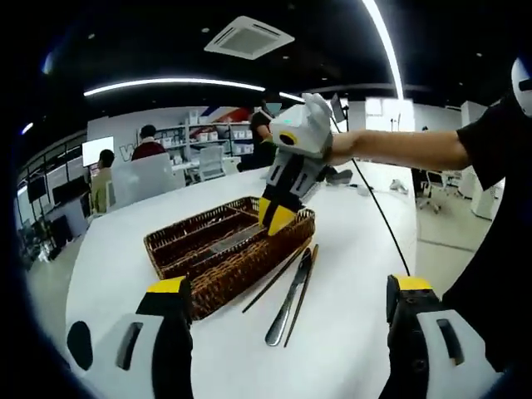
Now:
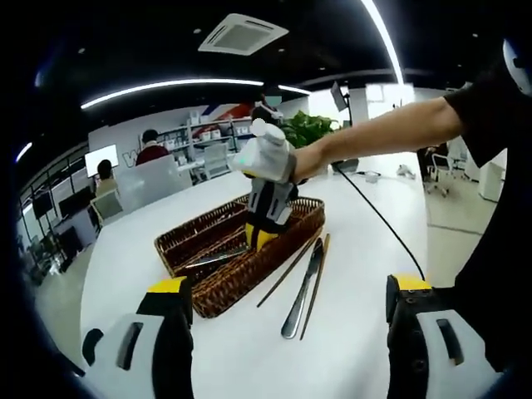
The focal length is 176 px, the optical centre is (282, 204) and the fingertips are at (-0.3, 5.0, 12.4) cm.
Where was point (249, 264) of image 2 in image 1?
[236, 270]
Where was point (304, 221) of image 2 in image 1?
[294, 230]
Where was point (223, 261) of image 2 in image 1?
[210, 264]
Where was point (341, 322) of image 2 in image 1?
[325, 332]
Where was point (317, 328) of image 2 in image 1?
[301, 337]
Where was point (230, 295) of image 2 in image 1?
[216, 299]
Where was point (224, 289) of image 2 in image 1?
[210, 293]
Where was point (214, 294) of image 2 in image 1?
[199, 297]
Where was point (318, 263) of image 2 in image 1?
[305, 273]
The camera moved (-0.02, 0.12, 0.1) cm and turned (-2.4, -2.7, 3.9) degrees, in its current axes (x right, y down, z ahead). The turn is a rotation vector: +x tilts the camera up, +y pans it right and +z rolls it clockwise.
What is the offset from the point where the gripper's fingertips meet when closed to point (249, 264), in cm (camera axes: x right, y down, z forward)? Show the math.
Same point in image 1: (236, 270)
Lens distortion: small
With the camera's turn undone = (236, 270) rotated by (2.4, 2.7, -3.9) degrees = (250, 264)
Shift in x = 250 - 249 = 1 px, too small to triangulate
Depth by eye ≈ 24.0 cm
Right of the camera ≈ -4.7 cm
Down from the camera ≈ 8.6 cm
Offset = (right, down, depth) - fingertips = (-4.7, 8.6, 24.0) - (-0.3, 5.0, 12.4) = (-4.4, 3.6, 11.6) cm
Between the fingers? no
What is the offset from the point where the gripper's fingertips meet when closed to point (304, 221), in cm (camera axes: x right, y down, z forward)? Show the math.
Same point in image 1: (294, 230)
Lens distortion: small
With the camera's turn undone = (294, 230) rotated by (2.4, 2.7, -3.9) degrees = (304, 221)
Shift in x = 304 - 304 = 0 px, too small to triangulate
Depth by eye ≈ 33.6 cm
Right of the camera = (x - centre x) * depth / focal length = (304 - 282) * 33.6 / 176 = 4.2 cm
Down from the camera = (y - centre y) * depth / focal length = (221 - 204) * 33.6 / 176 = 3.2 cm
Offset = (right, down, depth) - fingertips = (4.2, 3.2, 33.6) - (-0.3, 5.0, 12.4) = (4.5, -1.8, 21.2) cm
Between the fingers? no
